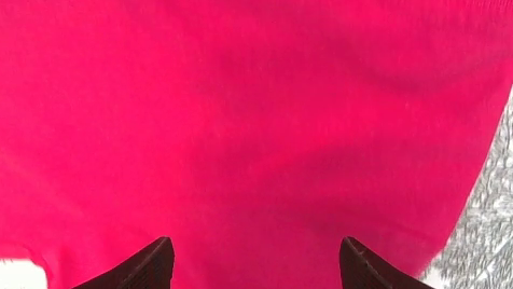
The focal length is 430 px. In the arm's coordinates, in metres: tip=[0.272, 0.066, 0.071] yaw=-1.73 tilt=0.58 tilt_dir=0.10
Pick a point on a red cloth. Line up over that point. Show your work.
Red cloth: at (254, 96)
Spot straight below the gripper: (277, 193)
Gap right in the image ≈ -0.010 m
Gap up in the image ≈ 0.046 m
Image right, in the arm's axes = (cos(yaw), sin(yaw)) = (cos(-1.73), sin(-1.73)) = (-0.159, -0.987)
Image up, in the arm's axes = (-sin(yaw), cos(yaw)) = (0.987, -0.159)
Move = gap right × image right + gap up × image up = -0.010 × (-0.159, -0.987) + 0.046 × (0.987, -0.159) = (0.047, 0.003) m
Goal = tip + move = (0.272, 0.066) + (0.047, 0.003) = (0.319, 0.069) m
Distance to move = √(0.047² + 0.003²) = 0.047 m
Lined up before the move (within 0.02 m)? 0.047 ≥ 0.02, so no
